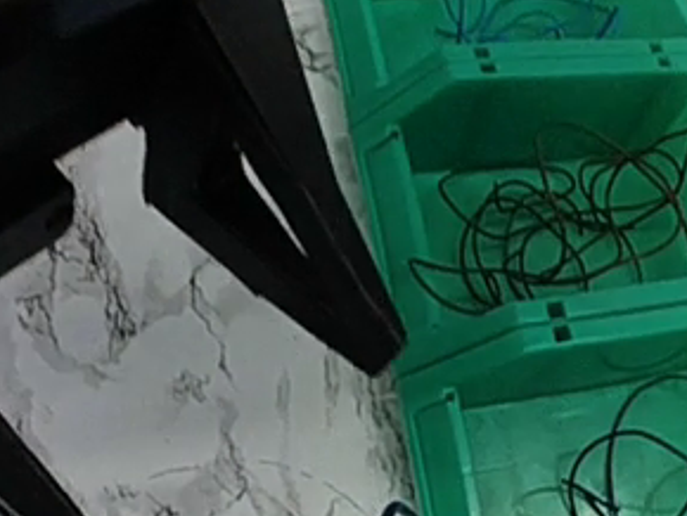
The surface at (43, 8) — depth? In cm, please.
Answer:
That's 13.5 cm.
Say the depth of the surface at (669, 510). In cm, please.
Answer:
I'd say 34.5 cm.
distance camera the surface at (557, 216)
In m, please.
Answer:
That's 0.399 m.
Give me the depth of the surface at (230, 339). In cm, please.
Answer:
It's 36.9 cm away.
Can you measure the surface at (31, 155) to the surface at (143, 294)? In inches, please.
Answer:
Roughly 8.9 in.
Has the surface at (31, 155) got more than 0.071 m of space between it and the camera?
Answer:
yes
